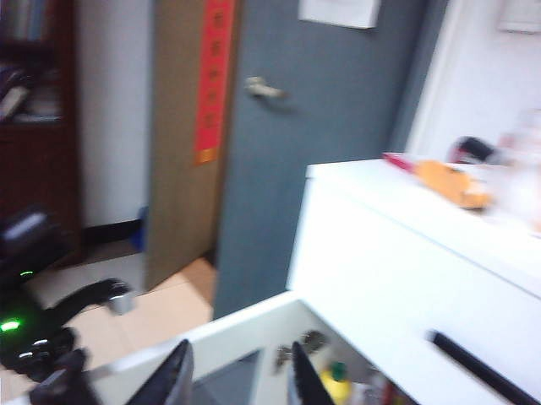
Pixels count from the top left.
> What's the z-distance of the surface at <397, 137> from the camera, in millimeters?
1163 mm, roughly.
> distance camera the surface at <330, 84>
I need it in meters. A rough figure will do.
It's about 1.09 m away.
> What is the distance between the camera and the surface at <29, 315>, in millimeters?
Close to 359 mm.
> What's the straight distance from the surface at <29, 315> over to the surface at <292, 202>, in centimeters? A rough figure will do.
Roughly 95 cm in a straight line.
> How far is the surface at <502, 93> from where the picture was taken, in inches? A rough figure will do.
It's 37 in away.
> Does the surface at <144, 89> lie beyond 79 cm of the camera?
Yes
